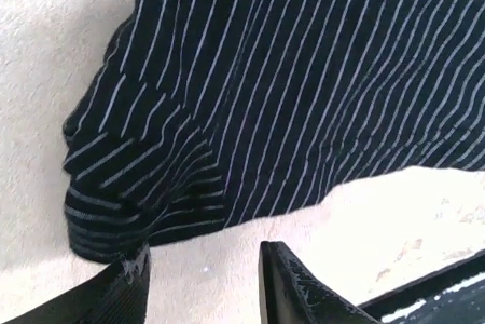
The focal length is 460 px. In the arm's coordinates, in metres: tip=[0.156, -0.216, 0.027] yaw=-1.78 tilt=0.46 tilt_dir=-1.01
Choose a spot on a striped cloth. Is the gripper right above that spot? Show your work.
Striped cloth: pixel (347, 44)
Spot straight below the gripper: (204, 231)
Gap right in the picture ≈ 0.046 m
Gap up in the picture ≈ 0.060 m
Picture right, in the arm's axes = (cos(yaw), sin(yaw)) = (cos(-1.78), sin(-1.78)) = (-0.208, -0.978)
Picture up, in the arm's axes = (-sin(yaw), cos(yaw)) = (0.978, -0.208)
Move = gap right × picture right + gap up × picture up = 0.046 × (-0.208, -0.978) + 0.060 × (0.978, -0.208) = (0.049, -0.057) m
Goal = tip + move = (0.156, -0.216) + (0.049, -0.057) = (0.205, -0.273) m
Distance to move = √(0.049² + (-0.057)²) = 0.075 m
Lined up (within 0.02 m)? 0.075 ≥ 0.02, so no
